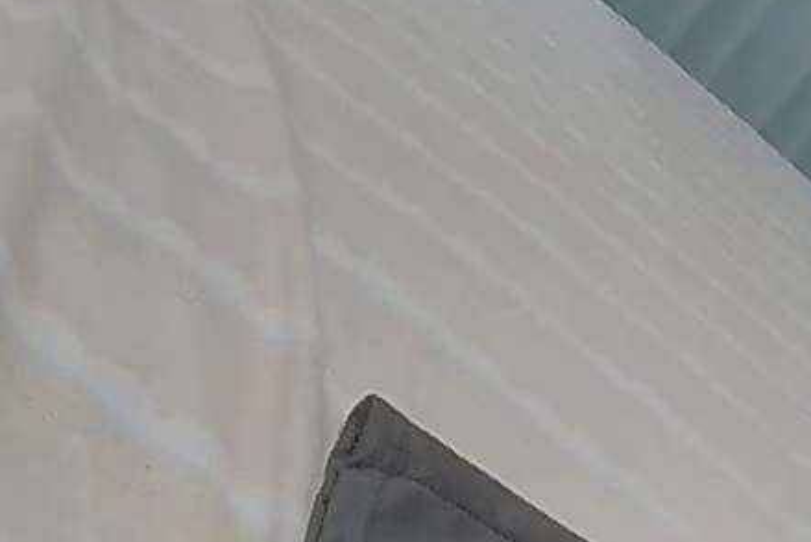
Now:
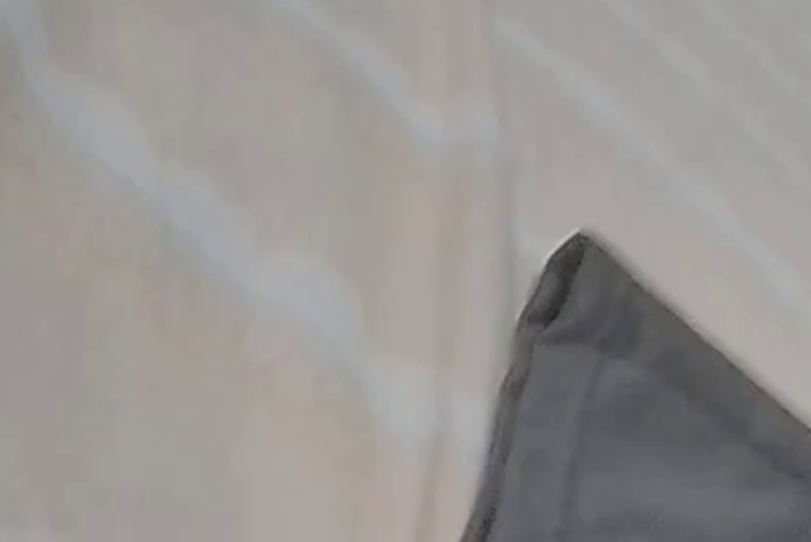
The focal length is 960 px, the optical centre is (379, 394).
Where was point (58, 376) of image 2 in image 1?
[44, 496]
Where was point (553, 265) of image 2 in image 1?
[351, 418]
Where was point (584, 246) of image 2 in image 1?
[373, 405]
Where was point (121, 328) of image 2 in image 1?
[78, 467]
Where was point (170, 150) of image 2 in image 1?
[99, 353]
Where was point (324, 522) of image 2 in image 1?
out of view
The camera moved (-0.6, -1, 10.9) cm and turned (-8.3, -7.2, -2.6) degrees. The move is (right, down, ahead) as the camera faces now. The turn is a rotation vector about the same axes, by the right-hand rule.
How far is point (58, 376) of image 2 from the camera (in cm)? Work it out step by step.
Match in image 1: (44, 496)
Lens distortion: too large to triangulate
Depth by eye: about 14.7 cm
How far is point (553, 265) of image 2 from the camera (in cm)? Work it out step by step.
Match in image 1: (351, 418)
Lens distortion: small
With the camera's turn undone = (351, 418) rotated by (8.3, 7.2, 2.6) degrees = (474, 279)
Disparity in x = 474 - 553 = -79 px
Pixels from centre = 474 - 379 = 95 px
Depth = (focal length * move right - pixels from centre * move ahead) / disparity = (960 * (-0.6) - 95 * 10.9) / (-79) = (-576 - 1035.5) / (-79) = -1611.5 / (-79) = 20.4 cm
